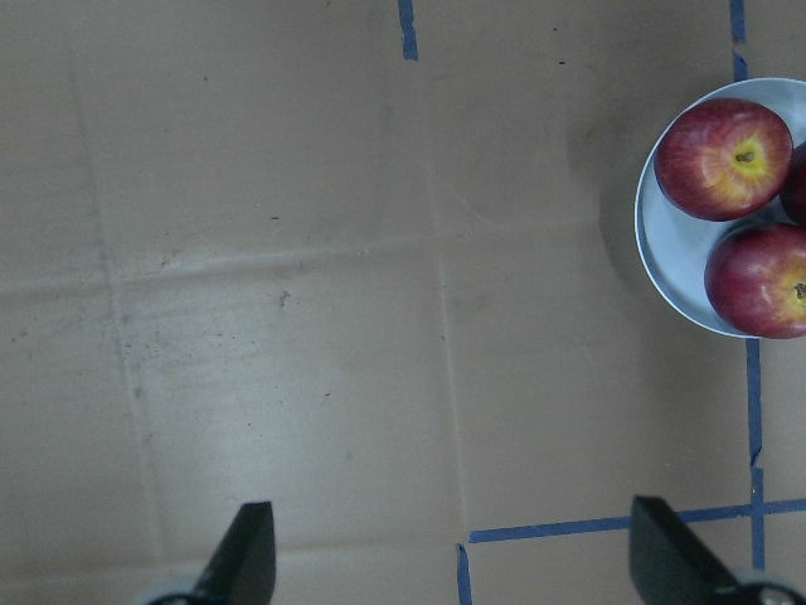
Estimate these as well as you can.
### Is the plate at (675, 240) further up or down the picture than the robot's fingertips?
In the picture, the plate at (675, 240) appears further up.

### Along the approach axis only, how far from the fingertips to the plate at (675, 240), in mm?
Estimated 284 mm.

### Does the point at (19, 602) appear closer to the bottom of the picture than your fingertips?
Yes.

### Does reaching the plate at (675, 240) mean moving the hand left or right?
Right, as far as I can tell.

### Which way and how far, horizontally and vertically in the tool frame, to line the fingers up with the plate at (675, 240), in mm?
You'd move 186 mm to the right and 77 mm up.

